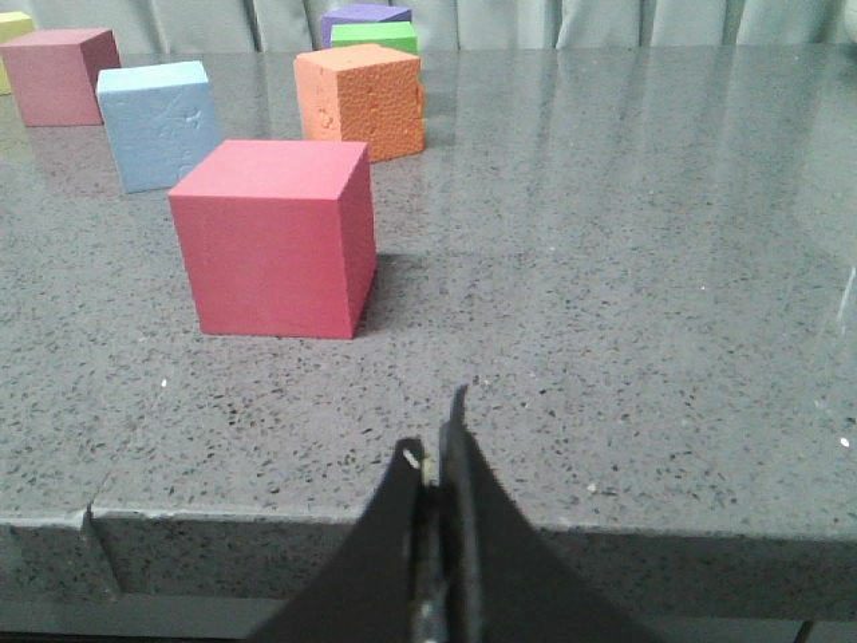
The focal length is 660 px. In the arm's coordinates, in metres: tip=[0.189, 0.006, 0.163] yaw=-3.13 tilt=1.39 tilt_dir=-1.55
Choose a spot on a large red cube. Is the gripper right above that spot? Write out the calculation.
Large red cube: at (272, 215)
Going straight down, the gripper lands: below the picture
Error right in the picture ≈ -0.057 m
Error up in the picture ≈ 0.134 m
Picture right, in the arm's axes = (cos(yaw), sin(yaw)) = (cos(-3.13), sin(-3.13)) = (-1.000, -0.012)
Picture up, in the arm's axes = (-sin(yaw), cos(yaw)) = (0.012, -1.000)
Move = error right × picture right + error up × picture up = -0.057 × (-1.000, -0.012) + 0.134 × (0.012, -1.000) = (0.059, -0.133) m
Goal = tip + move = (0.189, 0.006) + (0.059, -0.133) = (0.248, -0.127) m
Distance to move = √(0.059² + (-0.133)²) = 0.145 m
Lined up (within 0.02 m)? 0.145 ≥ 0.02, so no
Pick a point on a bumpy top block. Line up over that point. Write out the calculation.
Bumpy top block: at (391, 34)
Going straight down, the gripper lands: below the picture
Error right in the picture ≈ -0.026 m
Error up in the picture ≈ 0.433 m
Picture right, in the arm's axes = (cos(yaw), sin(yaw)) = (cos(-3.13), sin(-3.13)) = (-1.000, -0.012)
Picture up, in the arm's axes = (-sin(yaw), cos(yaw)) = (0.012, -1.000)
Move = error right × picture right + error up × picture up = -0.026 × (-1.000, -0.012) + 0.433 × (0.012, -1.000) = (0.031, -0.433) m
Goal = tip + move = (0.189, 0.006) + (0.031, -0.433) = (0.220, -0.427) m
Distance to move = √(0.031² + (-0.433)²) = 0.434 m
Lined up to begin with (within 0.02 m)? 0.434 ≥ 0.02, so no
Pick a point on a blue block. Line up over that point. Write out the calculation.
Blue block: at (158, 114)
Going straight down, the gripper lands: below the picture
Error right in the picture ≈ -0.157 m
Error up in the picture ≈ 0.301 m
Picture right, in the arm's axes = (cos(yaw), sin(yaw)) = (cos(-3.13), sin(-3.13)) = (-1.000, -0.012)
Picture up, in the arm's axes = (-sin(yaw), cos(yaw)) = (0.012, -1.000)
Move = error right × picture right + error up × picture up = -0.157 × (-1.000, -0.012) + 0.301 × (0.012, -1.000) = (0.161, -0.299) m
Goal = tip + move = (0.189, 0.006) + (0.161, -0.299) = (0.350, -0.293) m
Distance to move = √(0.161² + (-0.299)²) = 0.340 m
Lined up to begin with (within 0.02 m)? 0.340 ≥ 0.02, so no
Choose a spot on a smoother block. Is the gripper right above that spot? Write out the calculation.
Smoother block: at (362, 90)
Going straight down, the gripper lands: below the picture
Error right in the picture ≈ -0.041 m
Error up in the picture ≈ 0.327 m
Picture right, in the arm's axes = (cos(yaw), sin(yaw)) = (cos(-3.13), sin(-3.13)) = (-1.000, -0.012)
Picture up, in the arm's axes = (-sin(yaw), cos(yaw)) = (0.012, -1.000)
Move = error right × picture right + error up × picture up = -0.041 × (-1.000, -0.012) + 0.327 × (0.012, -1.000) = (0.045, -0.327) m
Goal = tip + move = (0.189, 0.006) + (0.045, -0.327) = (0.234, -0.321) m
Distance to move = √(0.045² + (-0.327)²) = 0.330 m
Lined up (within 0.02 m)? 0.330 ≥ 0.02, so no
